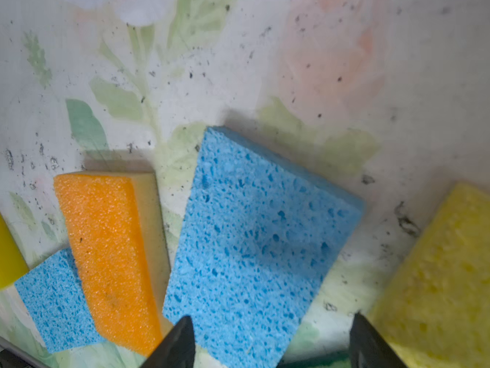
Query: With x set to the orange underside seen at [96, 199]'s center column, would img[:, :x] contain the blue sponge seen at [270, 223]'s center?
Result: no
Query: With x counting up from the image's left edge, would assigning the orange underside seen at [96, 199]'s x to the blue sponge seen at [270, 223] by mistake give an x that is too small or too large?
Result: too small
